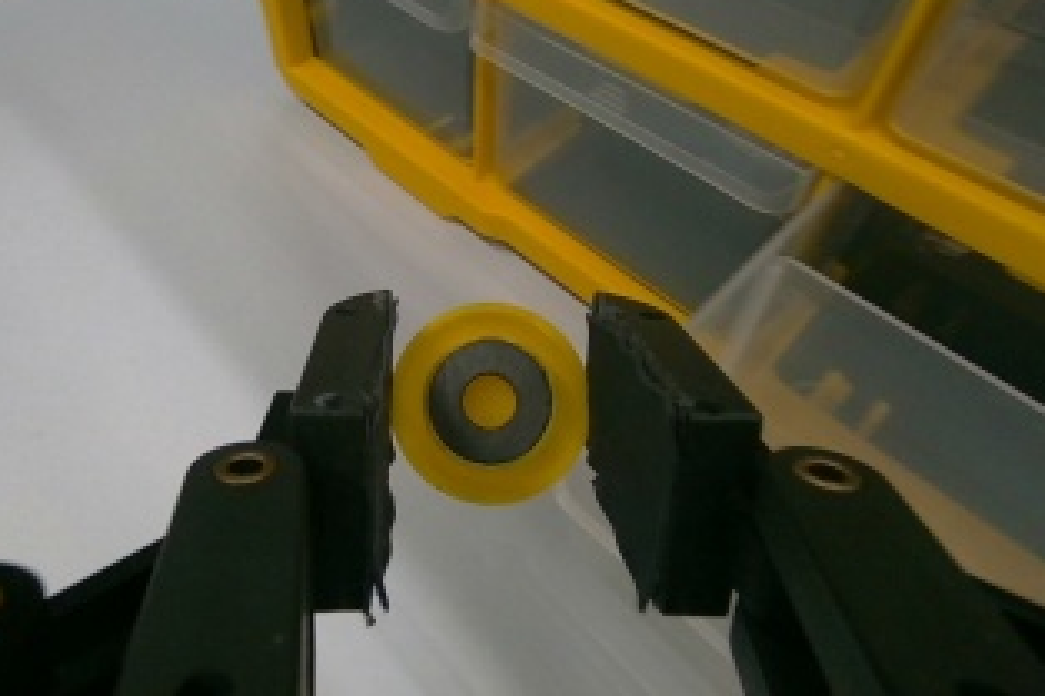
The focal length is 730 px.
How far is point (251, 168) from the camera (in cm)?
34.8
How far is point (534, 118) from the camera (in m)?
0.26
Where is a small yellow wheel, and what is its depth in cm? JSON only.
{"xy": [490, 374], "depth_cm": 8.6}
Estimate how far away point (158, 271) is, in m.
0.31
